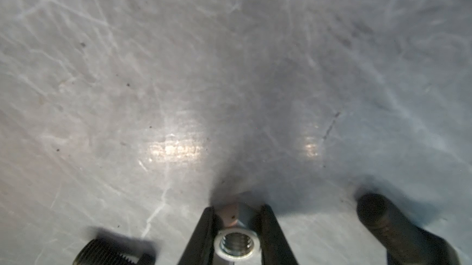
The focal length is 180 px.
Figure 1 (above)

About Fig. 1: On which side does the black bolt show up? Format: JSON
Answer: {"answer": "right"}
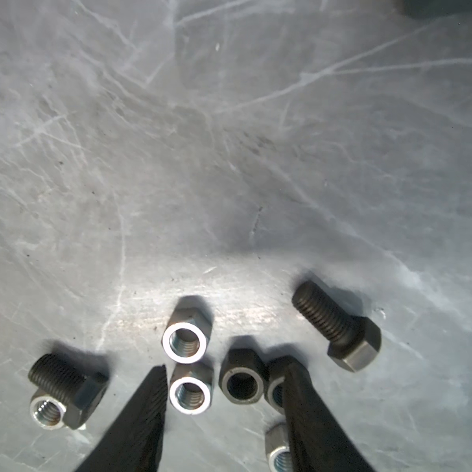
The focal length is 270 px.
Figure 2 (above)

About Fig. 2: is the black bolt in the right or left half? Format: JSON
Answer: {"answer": "left"}
